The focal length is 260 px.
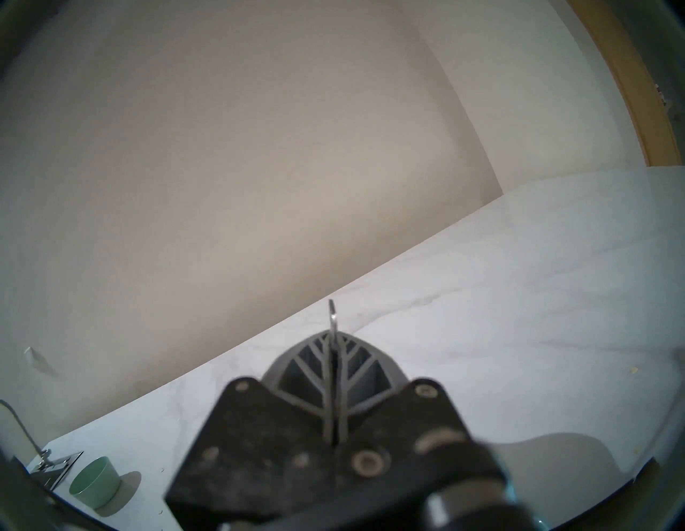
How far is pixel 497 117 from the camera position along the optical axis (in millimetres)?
793

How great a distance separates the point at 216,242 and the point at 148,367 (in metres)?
0.566

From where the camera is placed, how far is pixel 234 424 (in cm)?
5.9

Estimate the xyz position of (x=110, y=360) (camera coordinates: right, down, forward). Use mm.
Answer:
(-903, 387, 879)

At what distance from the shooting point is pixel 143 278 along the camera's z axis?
0.855 metres

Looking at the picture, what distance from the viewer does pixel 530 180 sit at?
815 millimetres

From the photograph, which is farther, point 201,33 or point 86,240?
point 86,240

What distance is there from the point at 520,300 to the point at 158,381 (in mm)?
1186

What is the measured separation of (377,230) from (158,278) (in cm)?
79.6

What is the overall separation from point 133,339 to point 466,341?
1108mm

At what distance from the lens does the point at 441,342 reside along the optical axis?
12.93 inches

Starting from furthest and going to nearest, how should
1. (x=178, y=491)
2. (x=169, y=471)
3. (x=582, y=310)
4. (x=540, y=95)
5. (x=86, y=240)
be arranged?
(x=86, y=240) → (x=540, y=95) → (x=169, y=471) → (x=582, y=310) → (x=178, y=491)

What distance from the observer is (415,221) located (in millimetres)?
943

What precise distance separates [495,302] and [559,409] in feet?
0.628

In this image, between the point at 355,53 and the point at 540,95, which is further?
the point at 355,53

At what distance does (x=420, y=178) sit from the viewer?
0.921 meters

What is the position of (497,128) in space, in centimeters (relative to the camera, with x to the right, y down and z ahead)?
(55.1, -46.8, 82.0)

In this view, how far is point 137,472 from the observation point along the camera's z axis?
34.6 centimetres

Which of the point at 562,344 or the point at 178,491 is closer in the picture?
the point at 178,491

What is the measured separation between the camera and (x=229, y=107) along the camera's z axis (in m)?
0.808

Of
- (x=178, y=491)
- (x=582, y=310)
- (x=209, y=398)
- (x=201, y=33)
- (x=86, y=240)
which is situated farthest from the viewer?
(x=86, y=240)

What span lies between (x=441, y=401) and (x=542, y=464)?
16.2 cm

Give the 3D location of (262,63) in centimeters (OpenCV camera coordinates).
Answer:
(-25.6, -67.5, 79.7)
